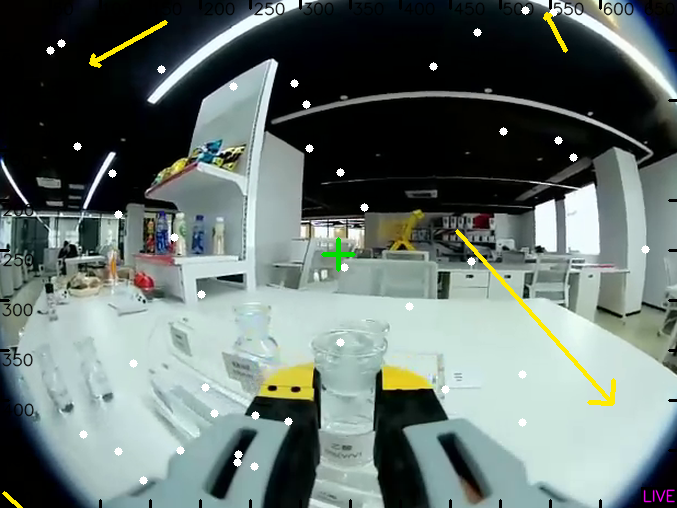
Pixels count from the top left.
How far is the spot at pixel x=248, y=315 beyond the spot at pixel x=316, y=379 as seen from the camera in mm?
Roughly 104 millimeters.
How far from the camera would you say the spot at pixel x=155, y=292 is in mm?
Roughly 706 millimeters.
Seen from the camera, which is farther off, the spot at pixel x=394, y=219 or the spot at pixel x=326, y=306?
The spot at pixel x=394, y=219.
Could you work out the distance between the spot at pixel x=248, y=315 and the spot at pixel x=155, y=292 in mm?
Roughly 836 millimeters.
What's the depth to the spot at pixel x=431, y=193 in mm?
Roughly 5117 millimeters.
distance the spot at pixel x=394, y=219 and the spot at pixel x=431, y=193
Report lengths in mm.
Roughly 1110 millimeters.
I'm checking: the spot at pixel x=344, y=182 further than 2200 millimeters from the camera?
Yes.
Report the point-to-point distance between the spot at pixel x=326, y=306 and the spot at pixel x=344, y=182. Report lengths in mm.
Roughly 4761 millimeters.
